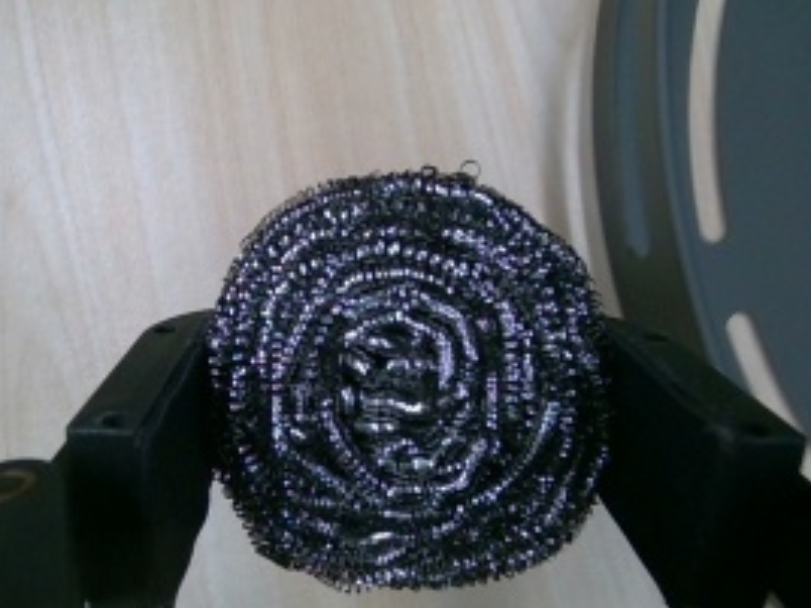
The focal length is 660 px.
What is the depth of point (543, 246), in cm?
8.3
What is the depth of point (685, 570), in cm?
7.3
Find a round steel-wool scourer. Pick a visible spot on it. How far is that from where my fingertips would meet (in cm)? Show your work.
Where the fingertips would meet: pixel (386, 346), depth ≈ 11.2 cm
Round steel-wool scourer: pixel (403, 334), depth ≈ 8.2 cm
Forward = object depth - fingertip depth = 8.2 - 11.2 = -3.0 cm
Right of the fingertips ≈ 0.0 cm
Down from the fingertips ≈ -0.3 cm
Distance = √(forward² + right² + down²) = √((-3.0)² + 0.0² + (-0.3)²) = 3.0 cm
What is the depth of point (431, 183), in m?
0.085
